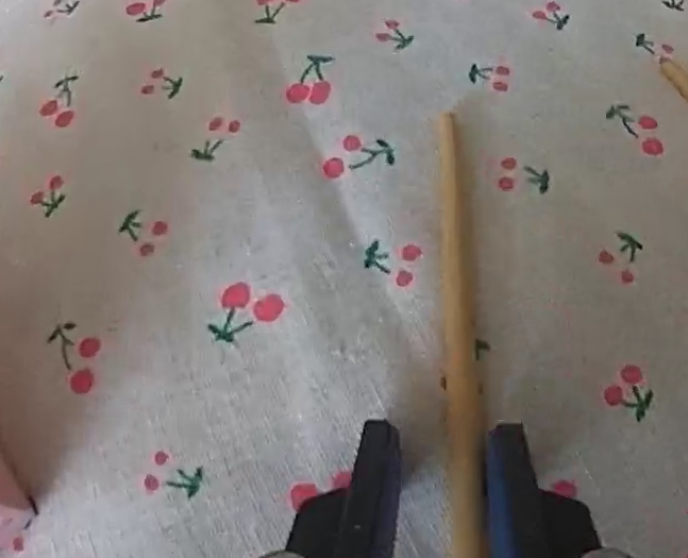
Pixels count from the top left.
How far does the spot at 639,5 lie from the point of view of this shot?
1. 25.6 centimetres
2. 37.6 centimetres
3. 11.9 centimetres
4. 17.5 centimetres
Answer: 4. 17.5 centimetres
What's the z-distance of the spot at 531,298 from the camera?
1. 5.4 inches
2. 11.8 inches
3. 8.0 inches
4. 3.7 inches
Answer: 1. 5.4 inches
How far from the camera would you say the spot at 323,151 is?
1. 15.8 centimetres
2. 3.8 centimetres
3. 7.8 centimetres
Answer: 1. 15.8 centimetres
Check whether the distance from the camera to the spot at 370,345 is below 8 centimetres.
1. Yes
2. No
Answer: 2. No
